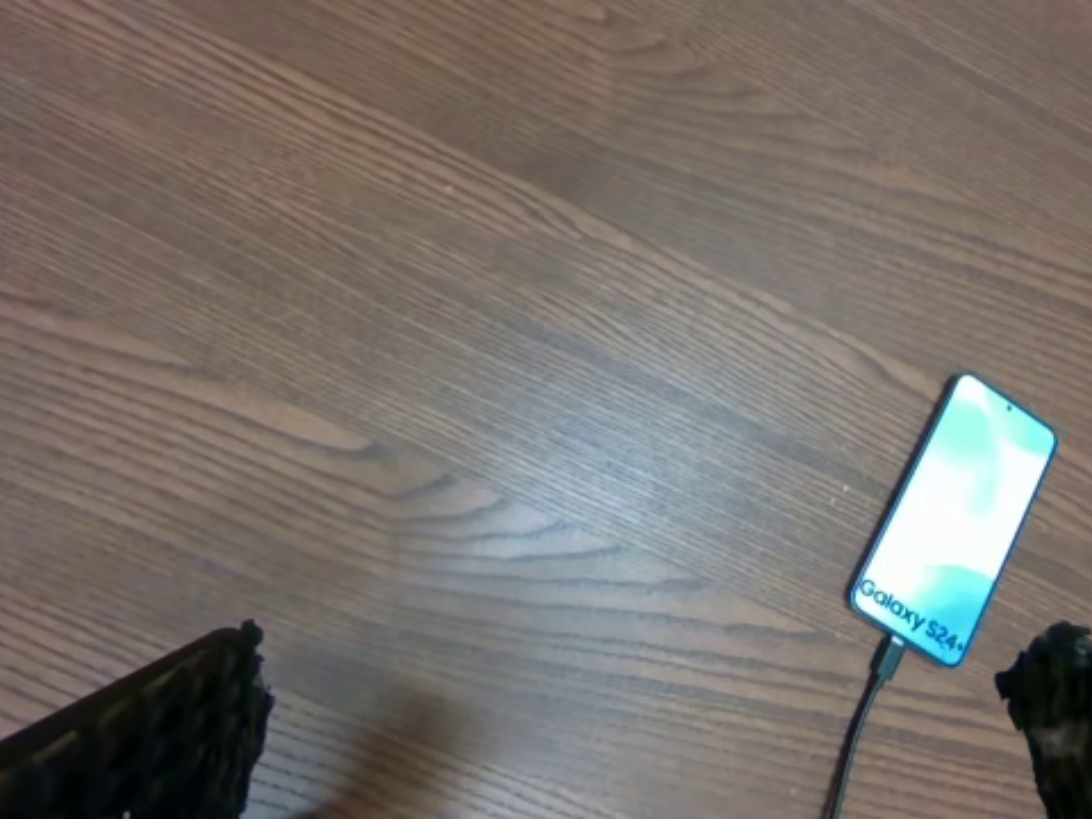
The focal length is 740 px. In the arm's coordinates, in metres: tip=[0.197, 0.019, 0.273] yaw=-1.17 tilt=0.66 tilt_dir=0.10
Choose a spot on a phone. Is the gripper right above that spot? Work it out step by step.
Phone: pixel (947, 533)
Where the gripper would land: (483, 572)
Gap right in the image ≈ 0.258 m
Gap up in the image ≈ 0.023 m
Image right, in the arm's axes = (cos(yaw), sin(yaw)) = (cos(-1.17), sin(-1.17)) = (0.390, -0.921)
Image up, in the arm's axes = (-sin(yaw), cos(yaw)) = (0.921, 0.390)
Move = gap right × image right + gap up × image up = 0.258 × (0.390, -0.921) + 0.023 × (0.921, 0.390) = (0.122, -0.229) m
New position = tip + move = (0.197, 0.019) + (0.122, -0.229) = (0.319, -0.210) m
Distance to move = √(0.122² + (-0.229)²) = 0.259 m
Lined up (within 0.02 m)? 0.259 ≥ 0.02, so no
